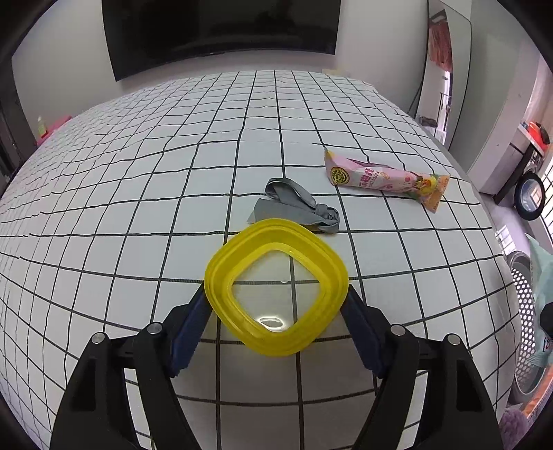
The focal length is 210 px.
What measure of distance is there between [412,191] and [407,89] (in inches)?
58.39

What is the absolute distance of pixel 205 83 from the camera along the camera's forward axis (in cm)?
39.0

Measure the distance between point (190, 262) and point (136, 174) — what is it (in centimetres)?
14.3

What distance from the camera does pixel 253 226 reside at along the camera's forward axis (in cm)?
13.3

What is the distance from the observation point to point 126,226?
0.156m

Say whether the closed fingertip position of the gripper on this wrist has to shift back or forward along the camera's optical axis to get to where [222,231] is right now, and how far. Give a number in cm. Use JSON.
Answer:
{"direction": "forward", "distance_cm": 2.5}

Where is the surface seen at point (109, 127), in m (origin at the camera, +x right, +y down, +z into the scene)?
(-0.338, -0.210, 0.289)

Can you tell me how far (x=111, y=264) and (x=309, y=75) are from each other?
562mm

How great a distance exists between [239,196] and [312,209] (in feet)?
0.208

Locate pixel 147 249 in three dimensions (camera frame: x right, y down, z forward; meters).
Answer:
(-0.102, 0.014, 0.144)

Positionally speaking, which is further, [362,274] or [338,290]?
[362,274]

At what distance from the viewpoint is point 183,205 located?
0.557 ft

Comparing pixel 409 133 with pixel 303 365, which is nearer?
pixel 303 365

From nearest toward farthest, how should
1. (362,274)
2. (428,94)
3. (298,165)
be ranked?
(362,274)
(298,165)
(428,94)

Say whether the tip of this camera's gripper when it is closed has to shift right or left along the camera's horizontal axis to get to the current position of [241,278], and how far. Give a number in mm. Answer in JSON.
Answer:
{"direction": "left", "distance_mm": 23}

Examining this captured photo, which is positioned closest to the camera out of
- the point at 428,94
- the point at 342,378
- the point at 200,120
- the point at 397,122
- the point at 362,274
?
the point at 342,378

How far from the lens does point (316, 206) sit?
0.508 feet

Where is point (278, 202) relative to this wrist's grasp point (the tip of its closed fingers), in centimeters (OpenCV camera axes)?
(0.2, -5.7, 2.8)

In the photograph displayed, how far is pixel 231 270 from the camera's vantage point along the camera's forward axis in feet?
0.423

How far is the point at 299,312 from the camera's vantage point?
0.405 ft

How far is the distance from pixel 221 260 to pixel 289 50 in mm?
1339

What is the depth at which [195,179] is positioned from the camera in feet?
0.617

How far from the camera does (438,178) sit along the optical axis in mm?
149

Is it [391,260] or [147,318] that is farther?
[391,260]

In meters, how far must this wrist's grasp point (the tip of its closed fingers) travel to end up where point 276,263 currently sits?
0.018

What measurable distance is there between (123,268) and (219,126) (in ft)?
0.687

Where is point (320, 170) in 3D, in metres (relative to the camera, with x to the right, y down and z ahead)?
(0.043, -0.060, 0.198)
